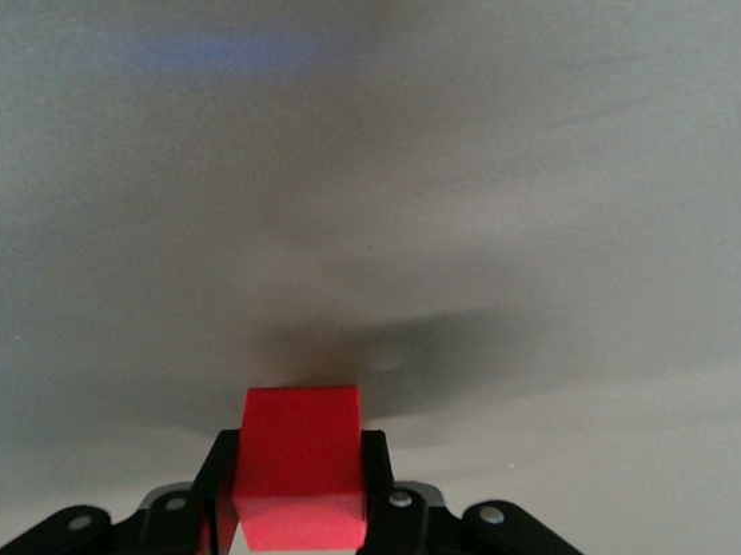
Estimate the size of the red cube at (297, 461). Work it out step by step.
Real span ≈ 4.5 cm
Opposite edges: (296, 389), (300, 550)
Apparent span = √((300 - 296)² + (550 - 389)²) = 161 px
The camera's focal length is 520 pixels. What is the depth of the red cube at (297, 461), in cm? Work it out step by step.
Distance from the camera = focal length · real span / apparent span = 520 · 4.5 / 161 = 14.5 cm
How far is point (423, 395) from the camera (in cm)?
16.2
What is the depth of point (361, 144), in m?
0.109
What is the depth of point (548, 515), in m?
0.214
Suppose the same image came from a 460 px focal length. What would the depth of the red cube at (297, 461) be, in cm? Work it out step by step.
Distance from the camera = focal length · real span / apparent span = 460 · 4.5 / 161 = 12.9 cm
